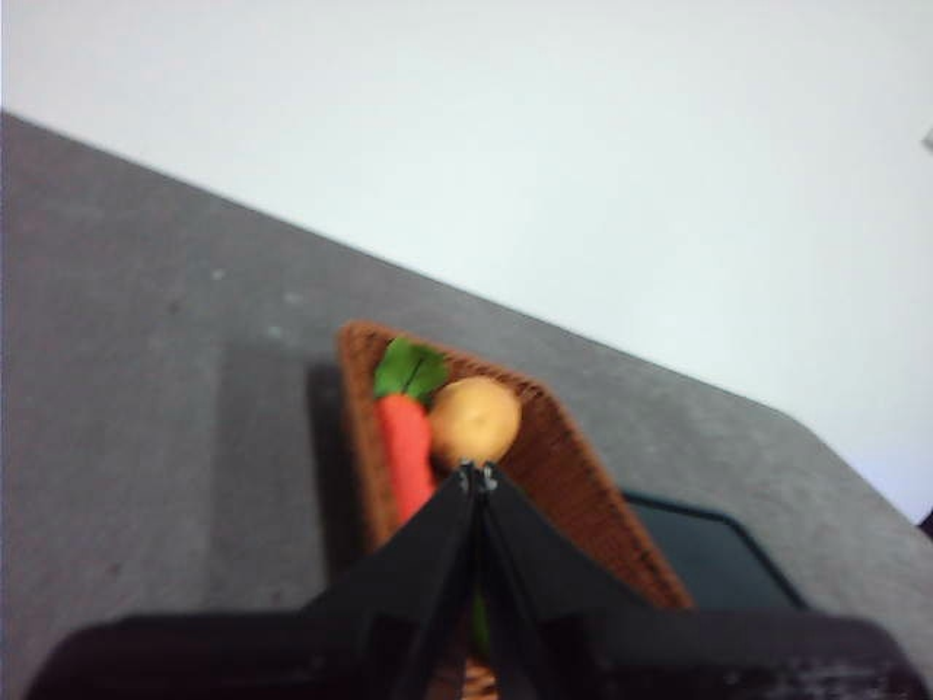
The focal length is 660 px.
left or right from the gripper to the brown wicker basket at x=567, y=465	right
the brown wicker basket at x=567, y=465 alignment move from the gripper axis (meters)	0.066 to the right; 0.176 down
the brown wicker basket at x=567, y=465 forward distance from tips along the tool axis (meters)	0.308
